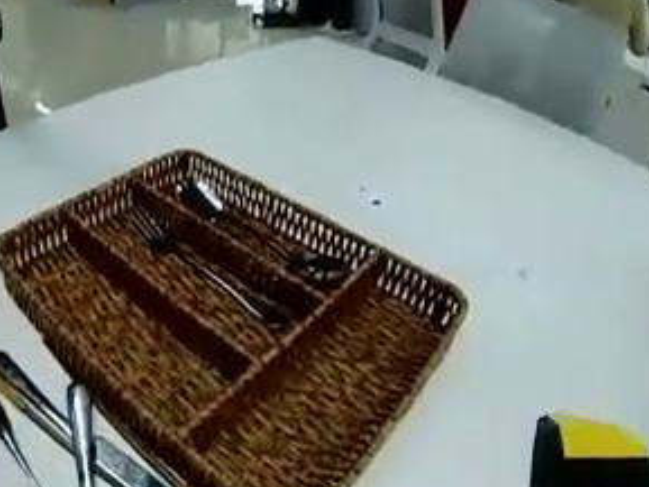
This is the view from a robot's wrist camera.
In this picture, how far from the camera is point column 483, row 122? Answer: 87.9 cm
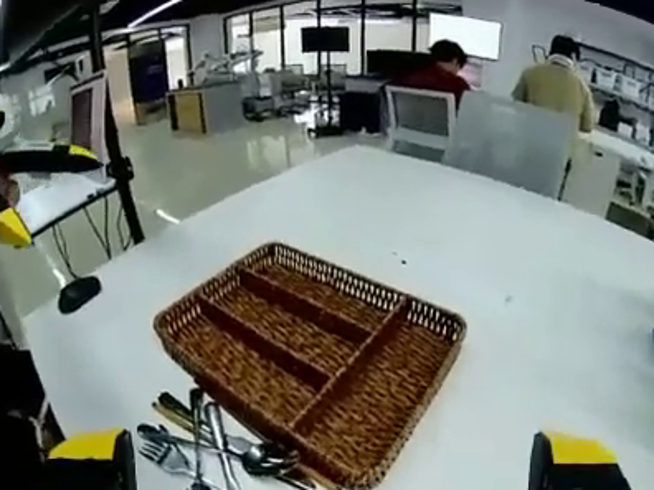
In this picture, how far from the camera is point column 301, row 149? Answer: 409.4 cm
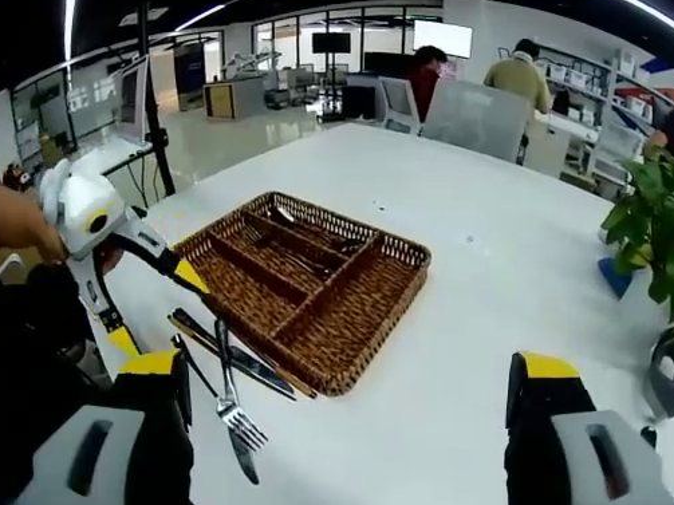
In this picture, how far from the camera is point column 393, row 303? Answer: 39.9 cm
